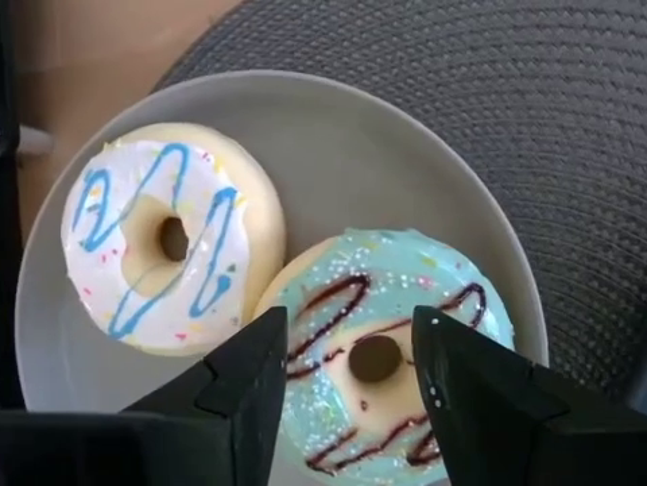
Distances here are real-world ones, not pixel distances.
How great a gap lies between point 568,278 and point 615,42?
0.257ft

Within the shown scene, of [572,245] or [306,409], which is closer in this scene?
[306,409]

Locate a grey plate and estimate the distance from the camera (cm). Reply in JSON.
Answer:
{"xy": [401, 150], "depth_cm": 14.5}

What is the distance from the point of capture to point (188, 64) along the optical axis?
6.82 inches

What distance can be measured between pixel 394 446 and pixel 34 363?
5.74 inches

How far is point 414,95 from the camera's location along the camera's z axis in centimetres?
15.8

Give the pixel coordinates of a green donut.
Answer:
(468,317)

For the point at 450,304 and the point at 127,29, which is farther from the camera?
the point at 127,29

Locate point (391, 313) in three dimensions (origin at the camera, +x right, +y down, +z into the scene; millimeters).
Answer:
(20, 21, 129)

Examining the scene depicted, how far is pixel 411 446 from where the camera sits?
12.7 cm

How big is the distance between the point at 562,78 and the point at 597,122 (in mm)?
18

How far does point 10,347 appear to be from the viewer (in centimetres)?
17.9

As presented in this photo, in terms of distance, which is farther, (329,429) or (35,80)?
(35,80)

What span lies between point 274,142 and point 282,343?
0.085 metres

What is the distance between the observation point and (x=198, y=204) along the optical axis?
143mm

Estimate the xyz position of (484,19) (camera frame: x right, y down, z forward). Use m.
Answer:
(0.055, -0.077, 0.153)

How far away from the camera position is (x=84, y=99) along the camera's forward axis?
184mm

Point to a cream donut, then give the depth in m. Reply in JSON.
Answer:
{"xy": [173, 235], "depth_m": 0.165}

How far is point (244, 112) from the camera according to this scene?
0.519 ft

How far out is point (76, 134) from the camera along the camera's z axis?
18.4 centimetres
